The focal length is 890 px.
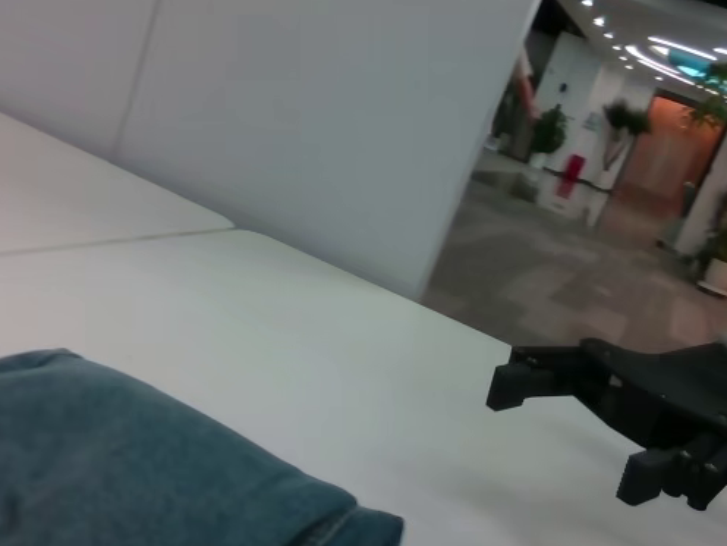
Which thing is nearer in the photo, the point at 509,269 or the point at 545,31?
the point at 509,269

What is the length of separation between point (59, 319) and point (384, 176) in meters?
0.434

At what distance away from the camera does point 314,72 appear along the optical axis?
2.991 feet

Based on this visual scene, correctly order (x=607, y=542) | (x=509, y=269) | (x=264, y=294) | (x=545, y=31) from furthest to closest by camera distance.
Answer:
(x=545, y=31) > (x=509, y=269) > (x=264, y=294) > (x=607, y=542)

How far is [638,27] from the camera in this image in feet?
17.860

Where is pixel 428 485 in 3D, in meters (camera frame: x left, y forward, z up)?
(-0.036, 0.500, -0.119)

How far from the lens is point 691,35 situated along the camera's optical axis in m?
5.386

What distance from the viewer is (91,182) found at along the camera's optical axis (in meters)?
0.878

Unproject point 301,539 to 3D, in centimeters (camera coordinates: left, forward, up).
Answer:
(2.3, 32.6, -9.7)

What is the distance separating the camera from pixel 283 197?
943 mm

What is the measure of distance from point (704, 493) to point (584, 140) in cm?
544.9

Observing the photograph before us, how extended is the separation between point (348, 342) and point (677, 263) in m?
5.361

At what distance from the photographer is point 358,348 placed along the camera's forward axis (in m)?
0.680

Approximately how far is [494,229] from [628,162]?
43.43 inches

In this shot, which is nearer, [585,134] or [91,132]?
[91,132]

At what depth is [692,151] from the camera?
552.5 cm

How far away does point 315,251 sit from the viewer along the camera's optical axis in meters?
0.939

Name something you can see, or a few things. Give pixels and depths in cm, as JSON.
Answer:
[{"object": "shorts", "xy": [90, 495], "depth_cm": 31.7}, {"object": "lit hallway", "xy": [661, 170], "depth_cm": 557.8}]
